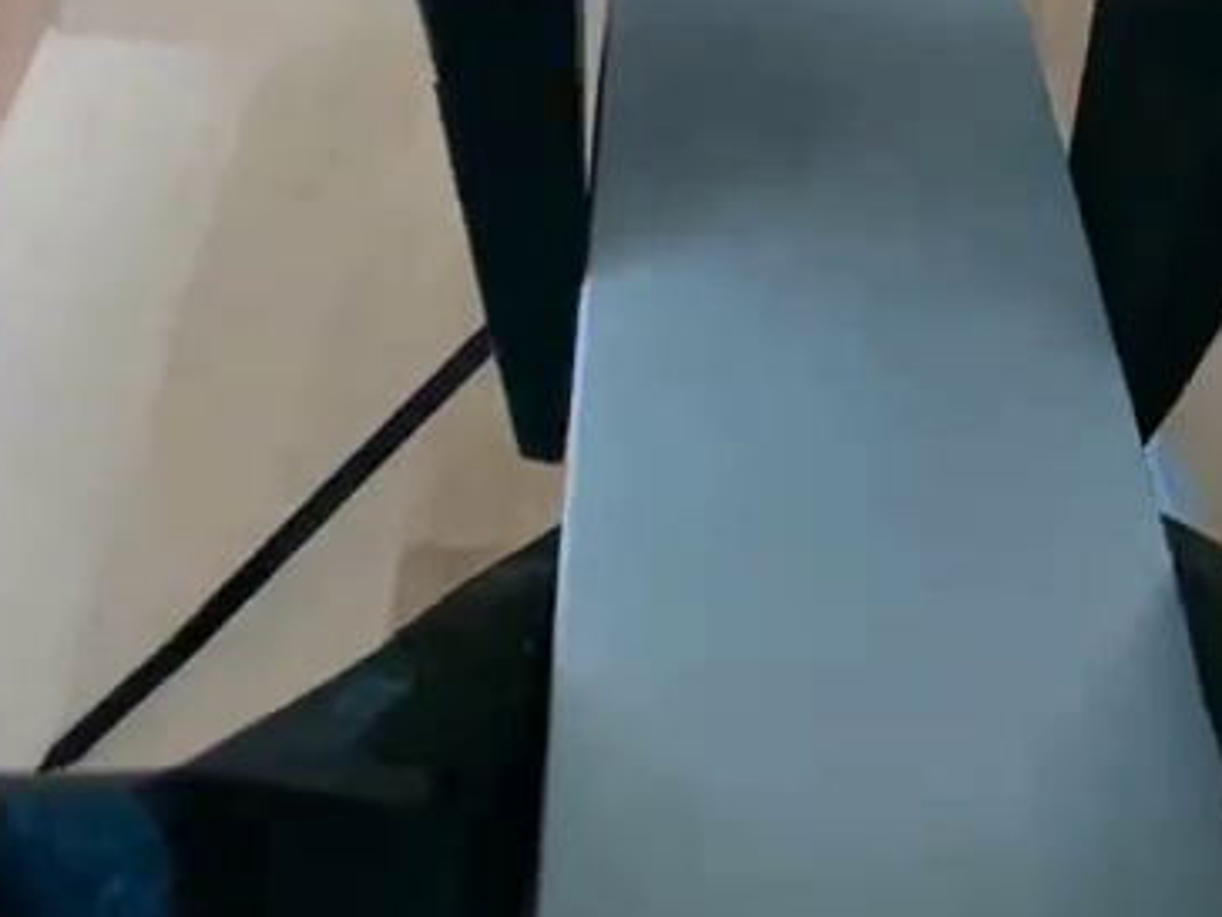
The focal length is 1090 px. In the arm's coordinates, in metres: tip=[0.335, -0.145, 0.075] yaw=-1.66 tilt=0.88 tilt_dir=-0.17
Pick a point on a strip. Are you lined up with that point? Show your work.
Strip: pixel (827, 351)
Spot straight below the gripper: (869, 548)
Offset right in the image ≈ -0.007 m
Offset up in the image ≈ 0.008 m
Image right, in the arm's axes = (cos(yaw), sin(yaw)) = (cos(-1.66), sin(-1.66)) = (-0.089, -0.996)
Image up, in the arm's axes = (-sin(yaw), cos(yaw)) = (0.996, -0.089)
Move = offset right · image right + offset up · image up = -0.007 · (-0.089, -0.996) + 0.008 · (0.996, -0.089) = (0.009, 0.006) m
New position = tip + move = (0.335, -0.145) + (0.009, 0.006) = (0.344, -0.139) m
Distance to move = √(0.009² + 0.006²) = 0.011 m
Lined up (within 0.02 m)? 0.011 < 0.02, so yes
